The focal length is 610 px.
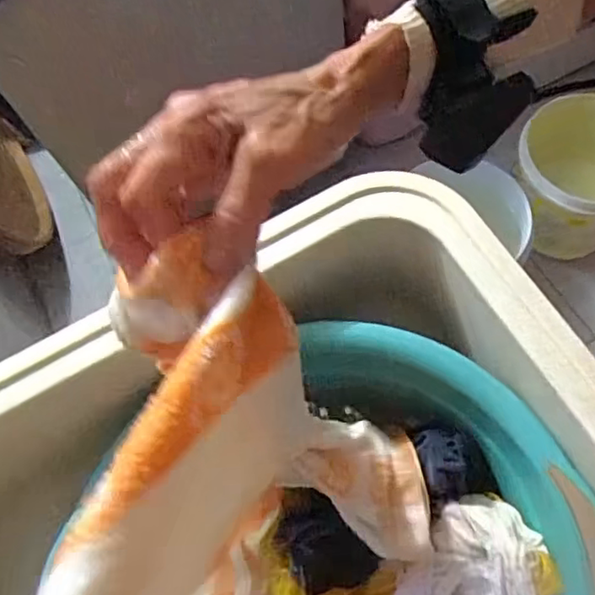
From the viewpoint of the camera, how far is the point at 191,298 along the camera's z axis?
0.899ft

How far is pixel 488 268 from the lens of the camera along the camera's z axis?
1.510 feet

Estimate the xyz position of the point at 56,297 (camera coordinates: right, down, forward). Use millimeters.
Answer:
(-470, -10, 1260)

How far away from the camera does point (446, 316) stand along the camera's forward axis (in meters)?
0.579

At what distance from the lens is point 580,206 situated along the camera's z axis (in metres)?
1.065

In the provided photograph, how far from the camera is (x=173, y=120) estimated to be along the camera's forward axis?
24.1 cm

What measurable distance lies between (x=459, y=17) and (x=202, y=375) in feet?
0.656

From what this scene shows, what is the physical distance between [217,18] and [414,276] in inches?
28.30

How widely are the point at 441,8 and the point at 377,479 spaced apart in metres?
0.321

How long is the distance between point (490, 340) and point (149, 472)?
38.7 centimetres

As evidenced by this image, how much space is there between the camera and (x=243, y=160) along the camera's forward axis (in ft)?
0.773

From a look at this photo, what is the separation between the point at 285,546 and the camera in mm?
537

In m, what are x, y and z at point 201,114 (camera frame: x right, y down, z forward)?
(-0.037, -0.074, 0.240)

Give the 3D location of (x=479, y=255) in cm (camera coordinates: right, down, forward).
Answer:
(14.4, -3.5, 46.4)

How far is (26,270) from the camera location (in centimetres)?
120.8

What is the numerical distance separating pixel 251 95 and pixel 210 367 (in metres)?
0.110

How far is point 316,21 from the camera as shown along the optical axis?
3.811 feet

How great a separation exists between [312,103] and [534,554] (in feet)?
1.246
